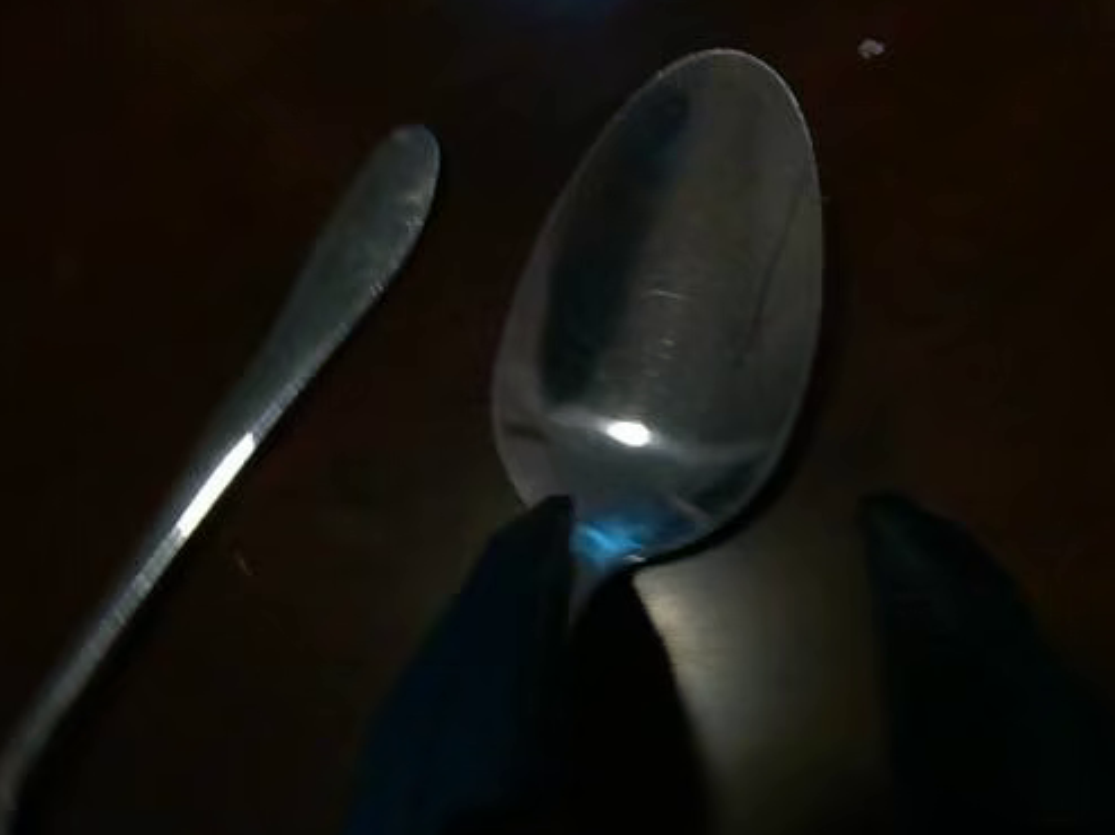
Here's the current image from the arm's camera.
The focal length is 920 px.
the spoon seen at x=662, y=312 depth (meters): 0.116
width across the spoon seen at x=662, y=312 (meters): 0.041
